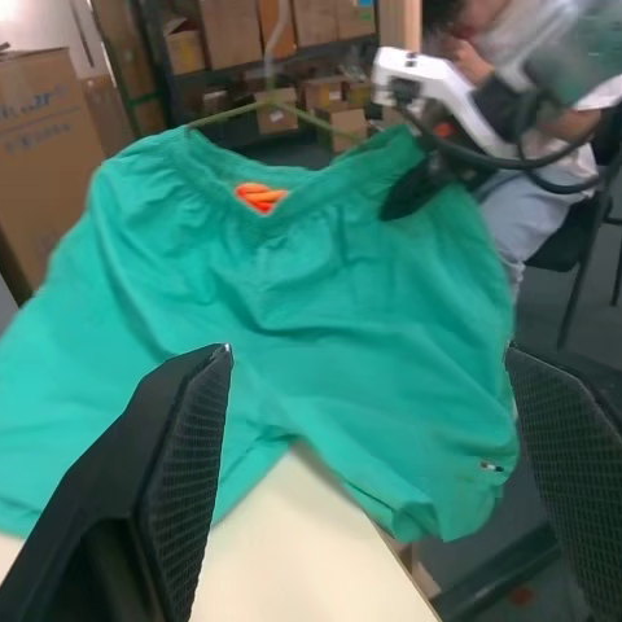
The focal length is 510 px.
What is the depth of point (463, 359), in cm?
35.8
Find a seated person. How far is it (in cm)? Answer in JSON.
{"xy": [513, 213], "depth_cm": 102.7}
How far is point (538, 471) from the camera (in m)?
0.091
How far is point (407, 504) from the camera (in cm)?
27.5
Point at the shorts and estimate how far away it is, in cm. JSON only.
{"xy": [302, 298], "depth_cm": 40.8}
